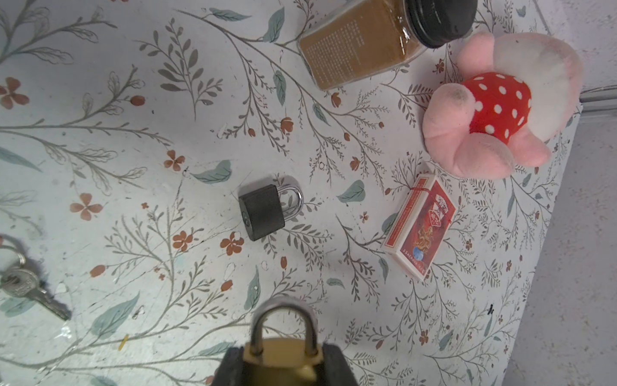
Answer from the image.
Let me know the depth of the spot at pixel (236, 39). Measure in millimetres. Roughly 196 mm.
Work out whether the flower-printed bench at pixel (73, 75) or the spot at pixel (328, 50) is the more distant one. The spot at pixel (328, 50).
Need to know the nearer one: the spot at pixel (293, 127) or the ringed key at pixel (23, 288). The closer one is the ringed key at pixel (23, 288).
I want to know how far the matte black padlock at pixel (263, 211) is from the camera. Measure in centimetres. Estimated at 20.6 cm.
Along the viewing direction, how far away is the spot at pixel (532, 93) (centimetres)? Approximately 30.5 cm.
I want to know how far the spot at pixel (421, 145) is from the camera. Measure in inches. Depth: 12.7 in.
